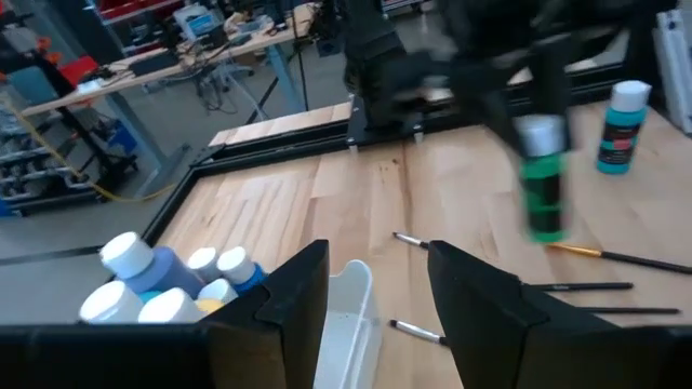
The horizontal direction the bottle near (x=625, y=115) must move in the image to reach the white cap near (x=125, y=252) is left.
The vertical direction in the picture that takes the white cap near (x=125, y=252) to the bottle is up.
